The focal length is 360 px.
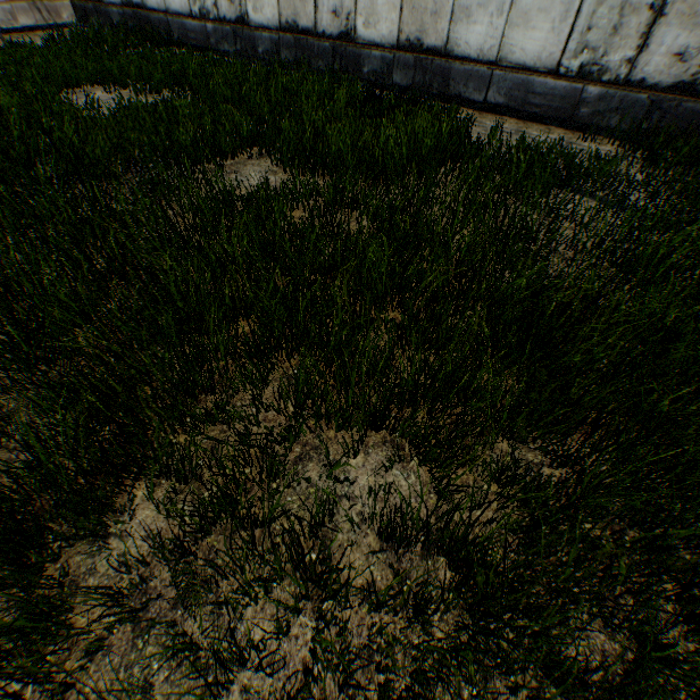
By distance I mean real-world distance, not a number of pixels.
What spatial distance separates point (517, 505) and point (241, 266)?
121 inches

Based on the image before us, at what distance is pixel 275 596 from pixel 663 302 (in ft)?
11.7

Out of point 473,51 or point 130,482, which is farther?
point 473,51

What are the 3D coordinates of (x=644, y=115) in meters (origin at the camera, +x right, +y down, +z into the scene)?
(5.56, -4.43, 6.87)

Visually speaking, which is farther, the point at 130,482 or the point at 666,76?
the point at 666,76

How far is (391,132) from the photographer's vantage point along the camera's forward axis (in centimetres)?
596

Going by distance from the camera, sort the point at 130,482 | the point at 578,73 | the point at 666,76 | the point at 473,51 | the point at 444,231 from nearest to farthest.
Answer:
1. the point at 130,482
2. the point at 444,231
3. the point at 666,76
4. the point at 578,73
5. the point at 473,51

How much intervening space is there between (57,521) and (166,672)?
1136 millimetres

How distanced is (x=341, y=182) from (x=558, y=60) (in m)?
6.04

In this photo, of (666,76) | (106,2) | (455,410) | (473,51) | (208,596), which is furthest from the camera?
(106,2)

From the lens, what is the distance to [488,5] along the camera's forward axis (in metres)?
7.20

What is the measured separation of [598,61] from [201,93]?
7.93m

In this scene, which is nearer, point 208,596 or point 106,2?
point 208,596

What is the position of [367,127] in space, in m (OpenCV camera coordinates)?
(0.30, -3.77, 6.13)

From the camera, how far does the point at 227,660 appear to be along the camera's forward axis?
169 cm

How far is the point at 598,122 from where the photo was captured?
730 cm

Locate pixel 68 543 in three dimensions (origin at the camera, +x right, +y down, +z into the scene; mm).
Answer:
(-1614, 1110, 2081)

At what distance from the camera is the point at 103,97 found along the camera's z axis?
27.0 feet

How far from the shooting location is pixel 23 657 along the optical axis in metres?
1.68

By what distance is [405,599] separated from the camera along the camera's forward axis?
1.73m

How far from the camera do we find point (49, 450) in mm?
2327

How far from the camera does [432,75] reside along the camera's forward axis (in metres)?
8.44

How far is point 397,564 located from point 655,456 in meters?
1.62
